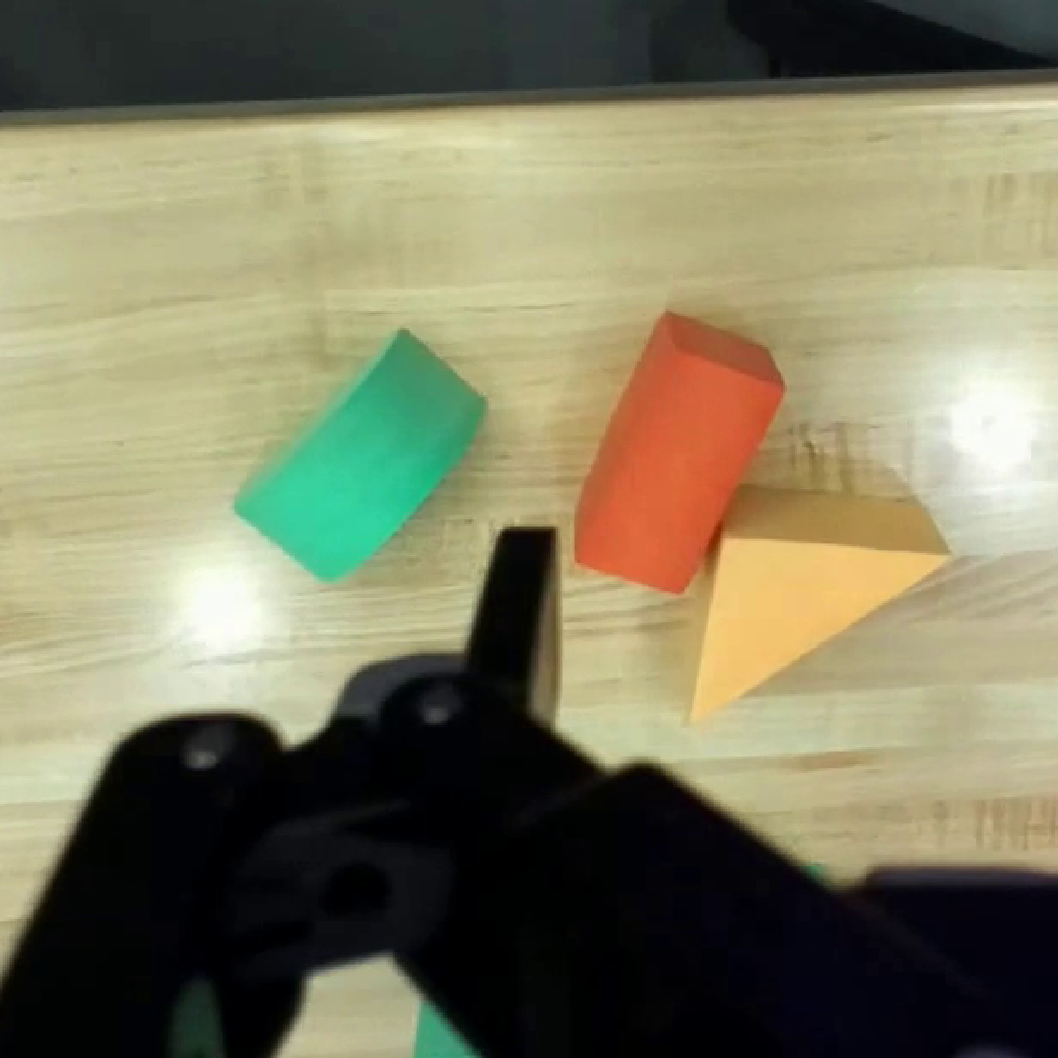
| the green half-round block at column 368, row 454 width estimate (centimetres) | 3.9 |
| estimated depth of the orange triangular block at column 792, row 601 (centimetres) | 39.1 |
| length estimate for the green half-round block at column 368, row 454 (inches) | 2.9 |
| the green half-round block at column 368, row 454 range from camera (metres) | 0.361 |
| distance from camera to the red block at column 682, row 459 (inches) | 14.4 |
